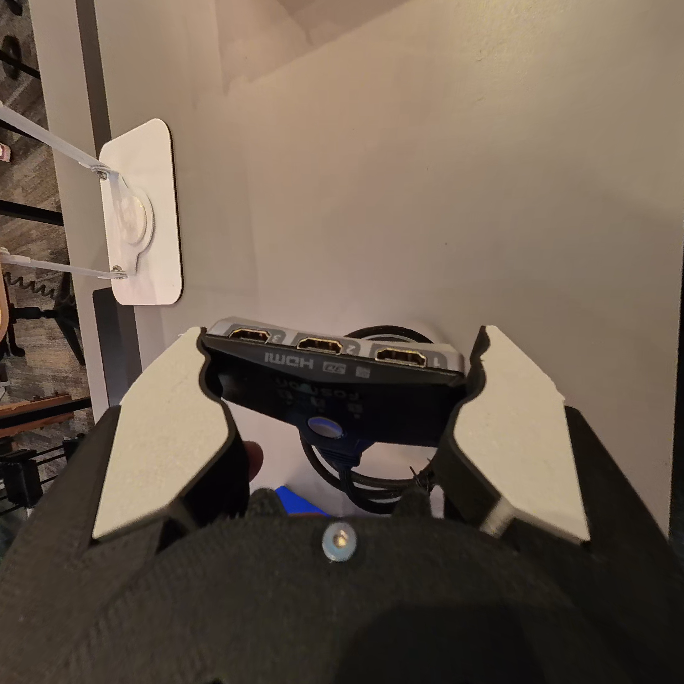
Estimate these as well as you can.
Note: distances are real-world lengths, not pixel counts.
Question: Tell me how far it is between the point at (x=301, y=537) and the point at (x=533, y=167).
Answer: about 9.7 in

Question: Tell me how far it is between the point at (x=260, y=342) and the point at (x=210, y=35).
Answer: about 15.6 in

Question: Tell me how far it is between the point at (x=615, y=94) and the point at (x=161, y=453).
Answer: about 11.2 in

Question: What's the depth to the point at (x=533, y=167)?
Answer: about 7.5 in

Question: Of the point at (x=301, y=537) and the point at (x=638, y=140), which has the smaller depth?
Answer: the point at (x=301, y=537)

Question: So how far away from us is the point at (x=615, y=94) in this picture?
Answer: about 6.6 in

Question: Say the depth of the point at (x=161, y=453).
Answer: about 2.6 in

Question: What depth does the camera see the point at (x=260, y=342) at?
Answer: about 3.9 in

